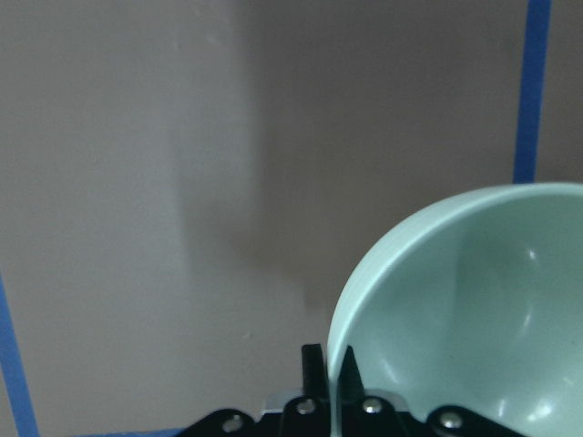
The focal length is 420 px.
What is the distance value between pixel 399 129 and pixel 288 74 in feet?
0.17

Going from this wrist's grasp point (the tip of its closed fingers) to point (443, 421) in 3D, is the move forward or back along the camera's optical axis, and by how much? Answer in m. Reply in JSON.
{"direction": "back", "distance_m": 0.056}

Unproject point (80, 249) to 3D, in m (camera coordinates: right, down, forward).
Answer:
(-0.093, 0.013, 0.185)

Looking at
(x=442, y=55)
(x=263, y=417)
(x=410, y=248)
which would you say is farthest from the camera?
(x=442, y=55)

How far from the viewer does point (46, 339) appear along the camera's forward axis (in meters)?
0.19

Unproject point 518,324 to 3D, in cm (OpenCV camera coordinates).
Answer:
(9.7, 4.5, 18.2)

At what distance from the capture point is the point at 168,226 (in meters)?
0.18

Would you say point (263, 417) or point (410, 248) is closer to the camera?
point (263, 417)

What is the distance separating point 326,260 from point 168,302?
74 millimetres

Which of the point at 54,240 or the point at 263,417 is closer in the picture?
the point at 263,417

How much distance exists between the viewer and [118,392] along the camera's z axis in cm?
20.3

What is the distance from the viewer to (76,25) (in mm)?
162

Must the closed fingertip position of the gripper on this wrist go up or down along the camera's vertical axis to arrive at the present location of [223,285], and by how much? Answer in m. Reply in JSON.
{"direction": "up", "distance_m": 0.028}

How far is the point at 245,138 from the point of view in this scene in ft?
0.58

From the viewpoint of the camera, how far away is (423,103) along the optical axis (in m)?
0.18

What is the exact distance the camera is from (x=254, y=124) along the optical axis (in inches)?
6.88

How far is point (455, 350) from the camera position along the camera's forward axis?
18.9 cm

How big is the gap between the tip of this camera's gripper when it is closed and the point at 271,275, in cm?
5.0

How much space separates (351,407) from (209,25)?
0.14 m

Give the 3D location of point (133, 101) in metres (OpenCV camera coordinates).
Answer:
(-0.065, -0.048, 0.170)

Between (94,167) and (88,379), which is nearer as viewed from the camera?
(94,167)

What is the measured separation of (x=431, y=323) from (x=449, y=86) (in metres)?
0.10

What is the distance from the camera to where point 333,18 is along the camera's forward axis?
6.53 inches

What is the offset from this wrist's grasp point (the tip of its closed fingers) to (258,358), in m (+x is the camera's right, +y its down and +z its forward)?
(-0.029, 0.008, 0.041)

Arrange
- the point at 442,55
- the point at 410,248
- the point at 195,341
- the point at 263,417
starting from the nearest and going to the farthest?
the point at 263,417
the point at 410,248
the point at 442,55
the point at 195,341

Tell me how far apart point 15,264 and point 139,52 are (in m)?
0.11

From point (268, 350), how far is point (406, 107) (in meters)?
0.13
